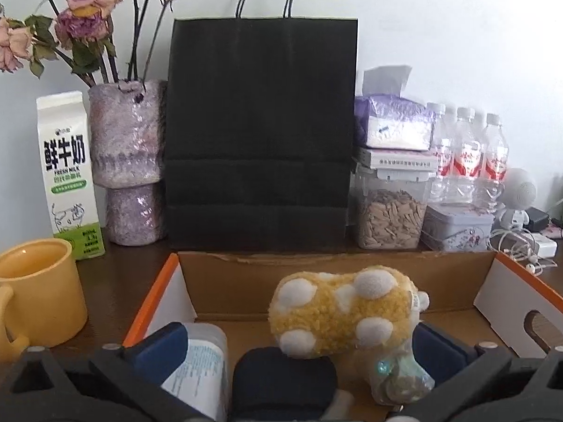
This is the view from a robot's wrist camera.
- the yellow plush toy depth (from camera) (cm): 21.7
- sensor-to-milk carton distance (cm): 35.6
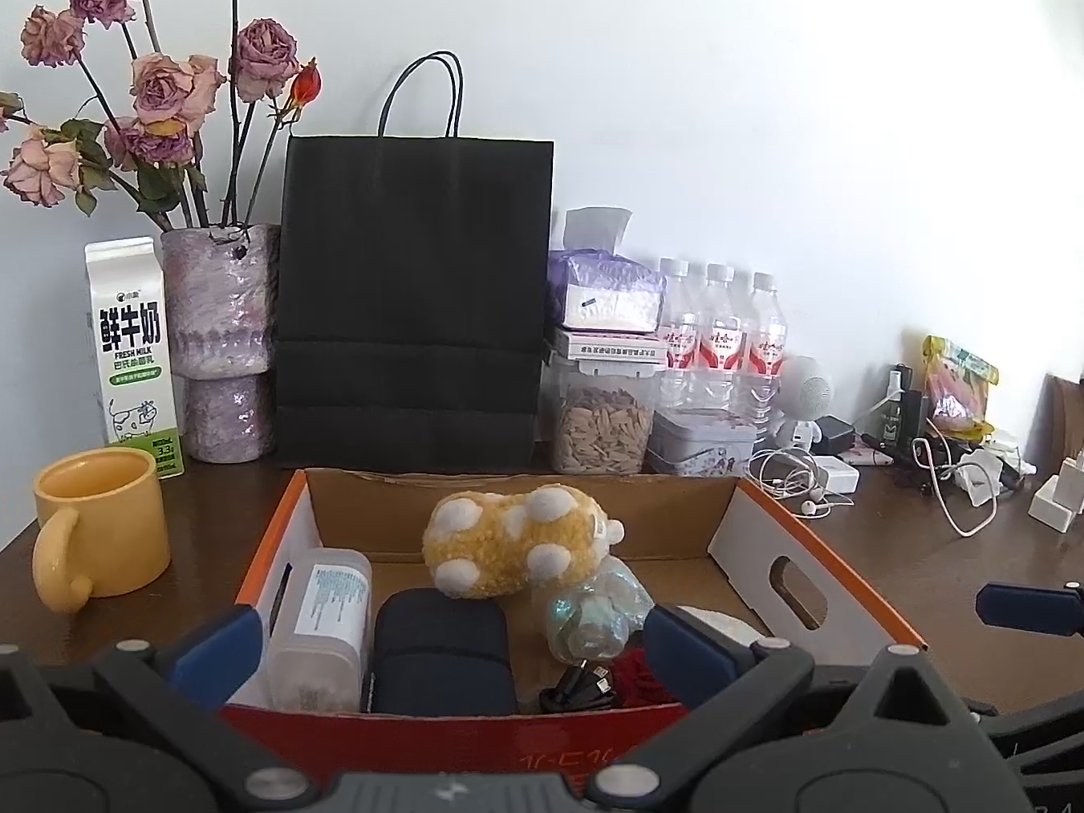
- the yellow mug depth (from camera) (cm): 33.8
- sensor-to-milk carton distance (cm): 46.8
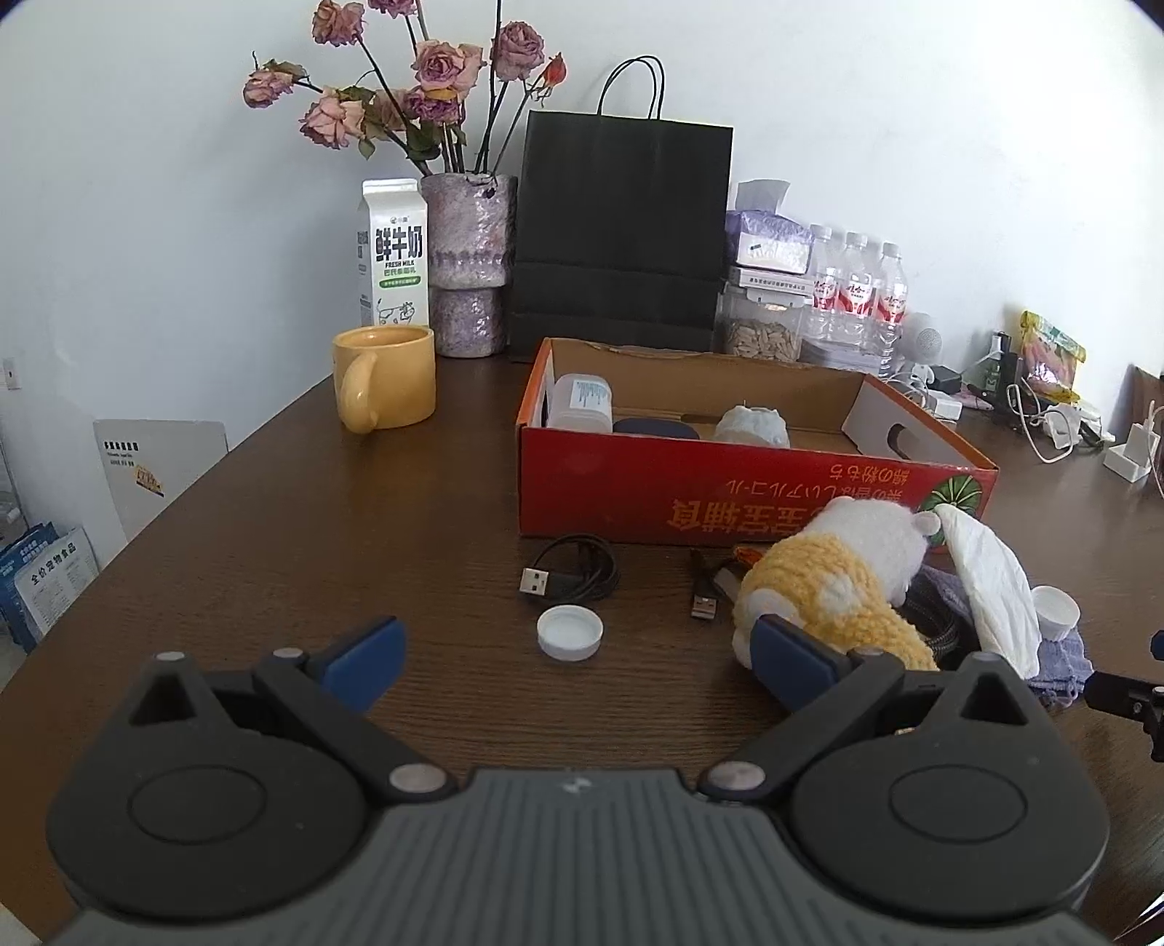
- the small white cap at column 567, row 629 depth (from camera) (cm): 24.5
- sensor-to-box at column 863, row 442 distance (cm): 48.0
